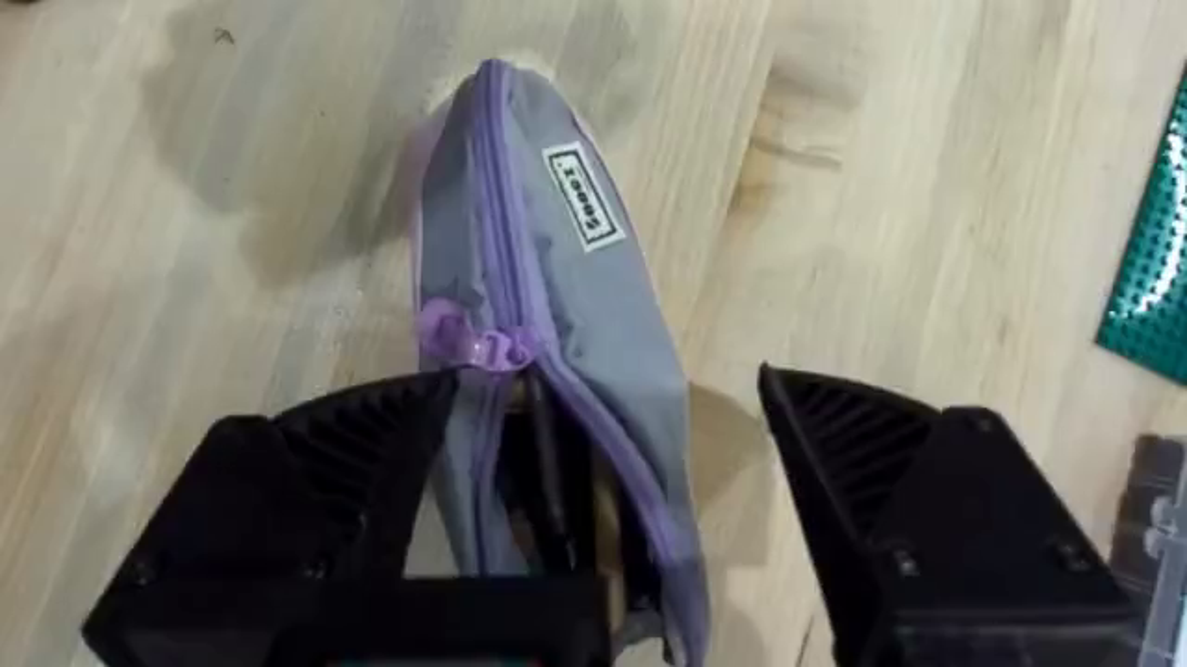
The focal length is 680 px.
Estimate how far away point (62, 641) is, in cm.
25.6
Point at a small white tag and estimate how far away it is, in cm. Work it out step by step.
Pixel: (599, 230)
Edge pixels: (557, 147), (606, 245)
Span in pixels = √((606 − 557)² + (245 − 147)²) = 110 px
Actual span ≈ 3.7 cm
Depth = focal length × actual span ÷ span in pixels = 680 × 3.7 ÷ 110 = 22.9 cm
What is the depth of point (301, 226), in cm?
27.8
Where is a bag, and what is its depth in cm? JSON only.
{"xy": [538, 317], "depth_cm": 20.4}
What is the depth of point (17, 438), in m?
0.258
